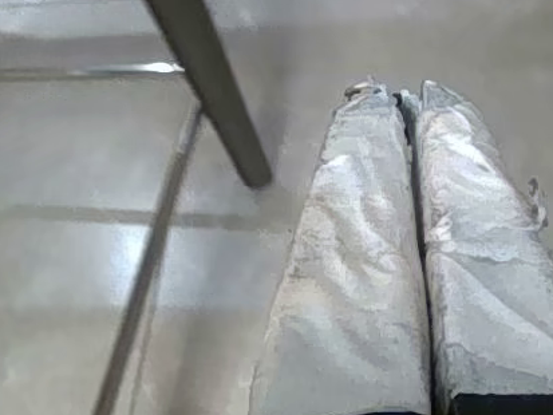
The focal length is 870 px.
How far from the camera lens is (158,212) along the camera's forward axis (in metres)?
0.949

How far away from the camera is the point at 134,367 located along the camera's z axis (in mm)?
872

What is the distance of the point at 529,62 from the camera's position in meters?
1.001

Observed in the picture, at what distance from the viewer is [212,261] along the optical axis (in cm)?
92.0

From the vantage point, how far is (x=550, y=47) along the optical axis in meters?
1.006

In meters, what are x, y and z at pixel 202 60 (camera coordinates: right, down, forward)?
(-0.063, -0.128, 0.758)

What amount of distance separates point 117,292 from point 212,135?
210 millimetres

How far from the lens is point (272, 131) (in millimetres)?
1000

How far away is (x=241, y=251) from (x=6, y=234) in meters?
0.270

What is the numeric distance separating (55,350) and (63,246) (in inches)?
4.69

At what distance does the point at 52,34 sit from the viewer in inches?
45.14

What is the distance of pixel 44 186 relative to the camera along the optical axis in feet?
3.316

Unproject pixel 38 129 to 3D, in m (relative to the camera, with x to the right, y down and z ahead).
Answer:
(-0.283, -0.094, 1.055)

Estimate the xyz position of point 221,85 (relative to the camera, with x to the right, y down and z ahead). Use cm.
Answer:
(-4.9, -11.2, 79.5)

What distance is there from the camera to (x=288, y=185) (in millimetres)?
957
